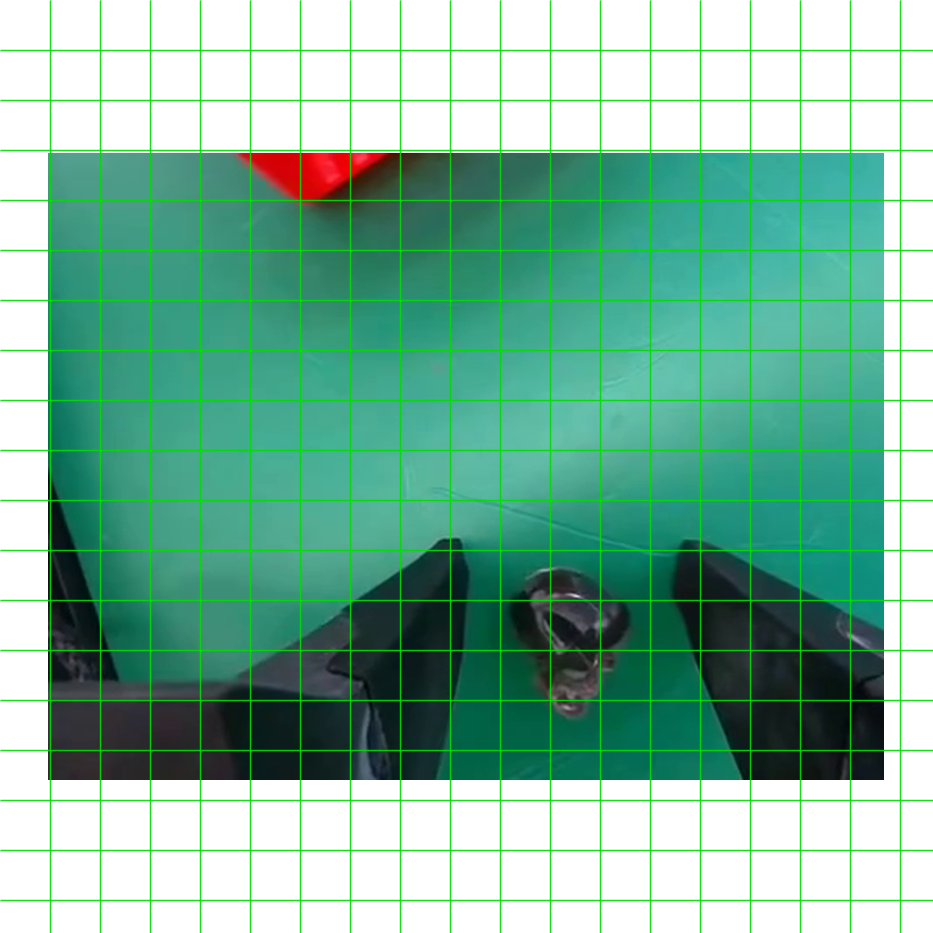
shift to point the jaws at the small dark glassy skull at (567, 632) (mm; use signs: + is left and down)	[2, 6]
